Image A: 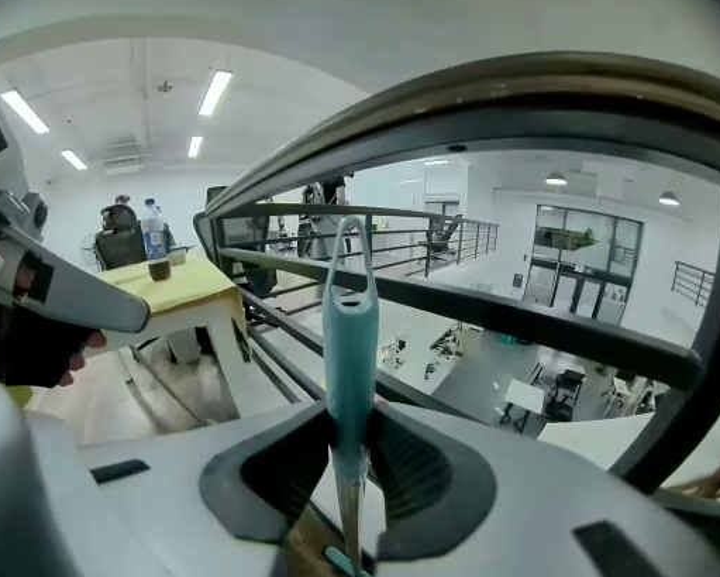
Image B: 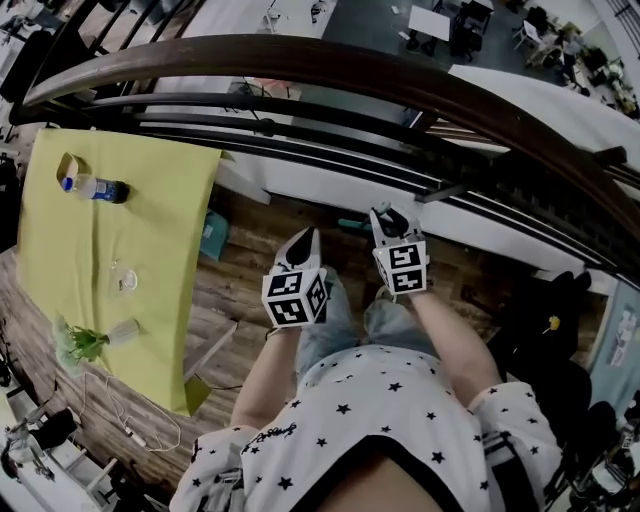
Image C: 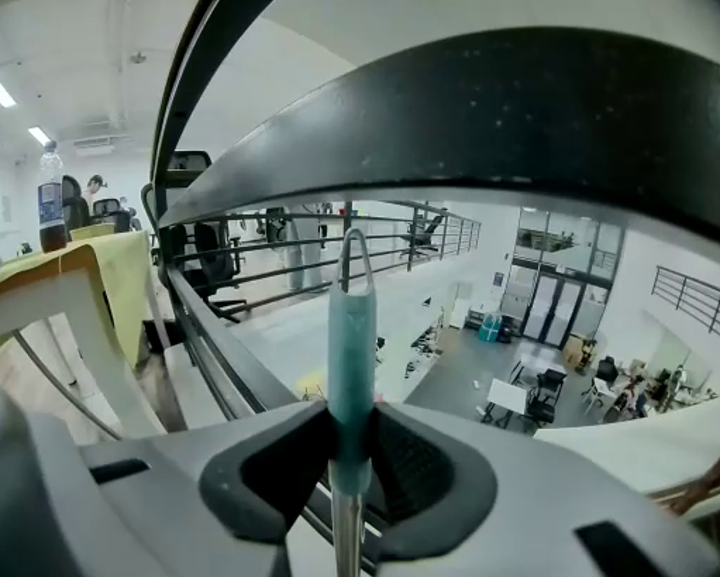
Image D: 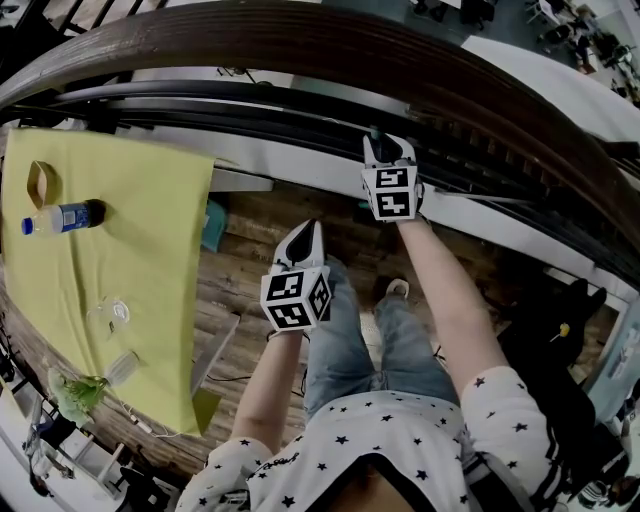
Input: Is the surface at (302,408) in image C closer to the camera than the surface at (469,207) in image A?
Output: Yes
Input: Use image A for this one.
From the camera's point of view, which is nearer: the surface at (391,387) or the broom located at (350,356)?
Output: broom located at (350,356)
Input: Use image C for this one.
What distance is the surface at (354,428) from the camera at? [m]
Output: 0.088
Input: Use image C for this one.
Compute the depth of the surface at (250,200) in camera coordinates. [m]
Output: 0.076
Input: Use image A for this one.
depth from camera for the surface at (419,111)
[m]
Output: 0.174
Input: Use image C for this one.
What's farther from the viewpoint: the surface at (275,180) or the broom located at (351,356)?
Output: broom located at (351,356)
